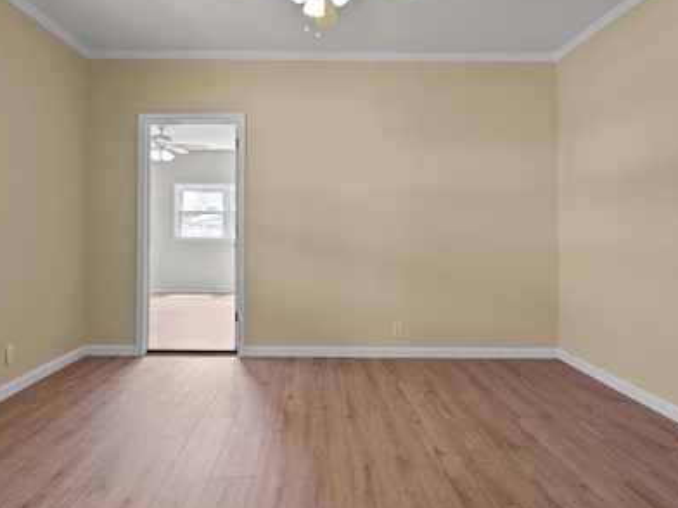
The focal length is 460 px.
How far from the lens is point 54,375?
3.42m

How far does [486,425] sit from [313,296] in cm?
181

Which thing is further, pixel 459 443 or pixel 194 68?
pixel 194 68

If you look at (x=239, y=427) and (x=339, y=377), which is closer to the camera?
(x=239, y=427)

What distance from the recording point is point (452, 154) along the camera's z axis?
13.5ft

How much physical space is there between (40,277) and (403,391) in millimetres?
2754

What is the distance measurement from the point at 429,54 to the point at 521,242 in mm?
1838

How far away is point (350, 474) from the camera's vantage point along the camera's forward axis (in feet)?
7.14

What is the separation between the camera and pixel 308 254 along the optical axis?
4061mm

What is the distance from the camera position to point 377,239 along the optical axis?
13.4 ft

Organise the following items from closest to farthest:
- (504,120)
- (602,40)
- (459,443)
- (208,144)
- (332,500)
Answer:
1. (332,500)
2. (459,443)
3. (602,40)
4. (504,120)
5. (208,144)

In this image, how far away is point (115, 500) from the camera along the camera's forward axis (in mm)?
1907

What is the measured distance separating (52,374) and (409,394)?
2.66 meters

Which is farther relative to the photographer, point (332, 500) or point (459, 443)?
point (459, 443)

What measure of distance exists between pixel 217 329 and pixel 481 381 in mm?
2981

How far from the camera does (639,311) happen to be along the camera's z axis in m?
3.21

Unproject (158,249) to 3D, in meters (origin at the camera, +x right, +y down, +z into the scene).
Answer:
(-3.30, -0.09, 8.22)

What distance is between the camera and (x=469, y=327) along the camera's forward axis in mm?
4179

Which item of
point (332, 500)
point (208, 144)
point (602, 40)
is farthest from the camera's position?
point (208, 144)

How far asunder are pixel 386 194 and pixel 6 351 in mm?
3063

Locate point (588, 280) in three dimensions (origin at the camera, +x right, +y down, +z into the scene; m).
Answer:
(1.95, 0.20, 3.77)

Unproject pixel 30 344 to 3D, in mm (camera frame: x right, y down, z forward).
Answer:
(-2192, 639, 3180)

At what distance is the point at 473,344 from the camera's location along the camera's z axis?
4.19 m
